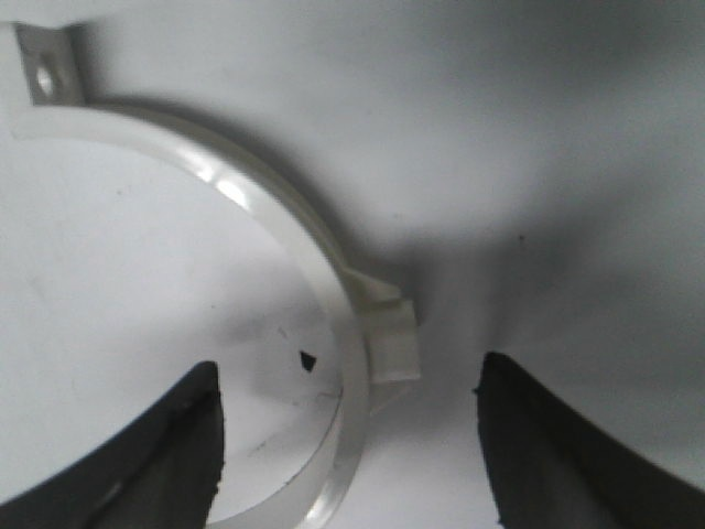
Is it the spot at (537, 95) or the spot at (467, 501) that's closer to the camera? spot at (537, 95)
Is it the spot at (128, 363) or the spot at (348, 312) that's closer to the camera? spot at (348, 312)
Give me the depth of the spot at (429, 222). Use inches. 5.2
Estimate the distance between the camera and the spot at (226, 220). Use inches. 5.2
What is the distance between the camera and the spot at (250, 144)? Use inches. 5.0
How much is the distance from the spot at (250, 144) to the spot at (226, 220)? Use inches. 0.8
